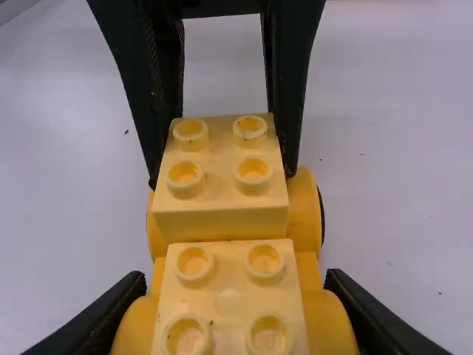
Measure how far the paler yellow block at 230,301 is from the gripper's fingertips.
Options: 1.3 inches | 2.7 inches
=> 1.3 inches
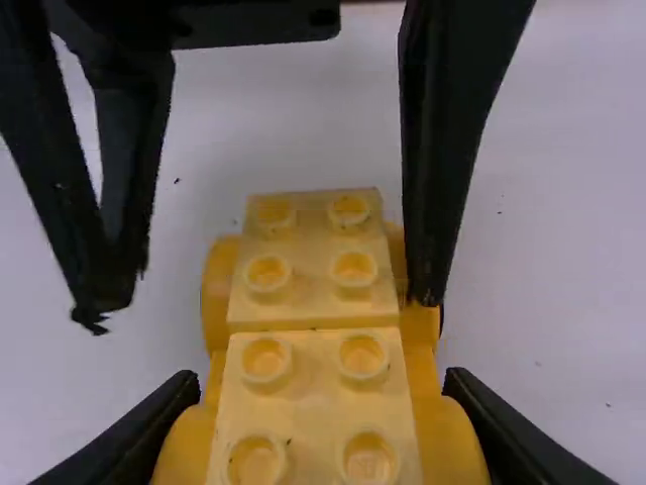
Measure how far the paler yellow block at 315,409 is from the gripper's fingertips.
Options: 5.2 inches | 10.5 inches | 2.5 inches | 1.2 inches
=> 1.2 inches
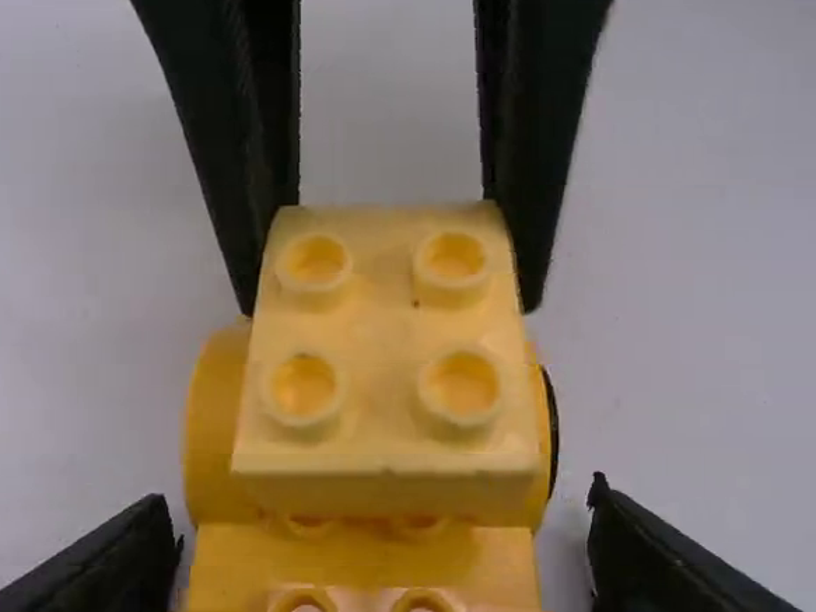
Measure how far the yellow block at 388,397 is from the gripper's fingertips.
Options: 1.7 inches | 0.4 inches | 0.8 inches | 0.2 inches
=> 1.7 inches
